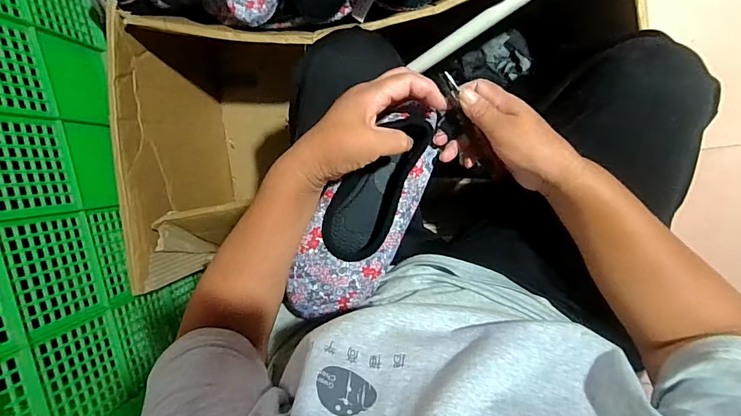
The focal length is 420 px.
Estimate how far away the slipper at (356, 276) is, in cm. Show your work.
Edges: (414, 103), (315, 318)
True size across the line of sight ≈ 24.1 cm
Size in the image = sqrt((414 - 315)^2 + (318 - 103)^2) = 237 px
Depth = focal length * true size / size in the image = 420 * 24.1 / 237 = 42.7 cm
